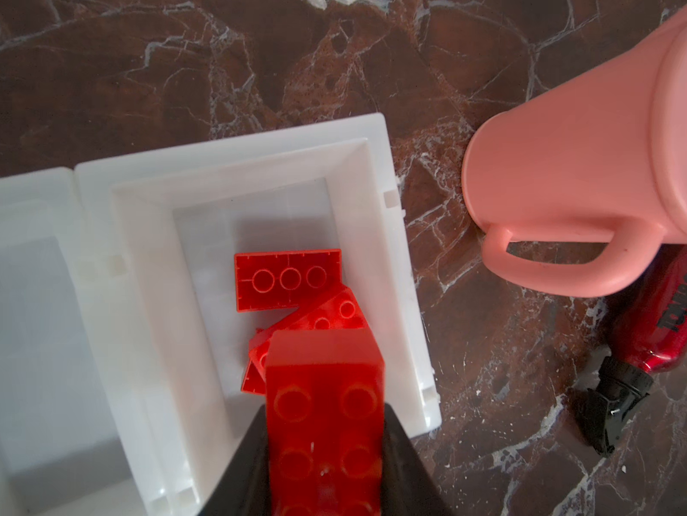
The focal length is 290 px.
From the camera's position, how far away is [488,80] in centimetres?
23.2

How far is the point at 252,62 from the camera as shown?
18.1 centimetres

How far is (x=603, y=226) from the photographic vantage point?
0.503ft

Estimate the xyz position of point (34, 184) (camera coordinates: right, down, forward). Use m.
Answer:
(-0.105, -0.023, 0.091)

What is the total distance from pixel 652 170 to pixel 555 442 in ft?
0.830

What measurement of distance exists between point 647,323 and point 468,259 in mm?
160

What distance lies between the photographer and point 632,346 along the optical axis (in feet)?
0.841

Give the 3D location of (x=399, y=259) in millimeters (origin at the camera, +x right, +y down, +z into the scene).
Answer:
(25, 1, 134)

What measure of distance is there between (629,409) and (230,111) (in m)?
0.383

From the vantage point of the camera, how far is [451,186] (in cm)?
22.9

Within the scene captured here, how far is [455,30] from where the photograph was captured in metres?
0.221

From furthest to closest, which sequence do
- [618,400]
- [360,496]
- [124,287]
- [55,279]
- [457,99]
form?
[618,400] → [457,99] → [55,279] → [124,287] → [360,496]

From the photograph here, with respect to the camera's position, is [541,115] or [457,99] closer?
[541,115]

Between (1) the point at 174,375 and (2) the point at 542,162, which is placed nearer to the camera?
(1) the point at 174,375

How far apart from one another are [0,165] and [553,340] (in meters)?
0.411

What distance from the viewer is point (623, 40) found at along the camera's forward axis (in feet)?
0.879

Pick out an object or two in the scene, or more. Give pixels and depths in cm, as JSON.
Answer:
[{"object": "brick", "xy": [324, 402], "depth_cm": 7.5}]

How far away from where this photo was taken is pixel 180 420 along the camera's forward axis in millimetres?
109
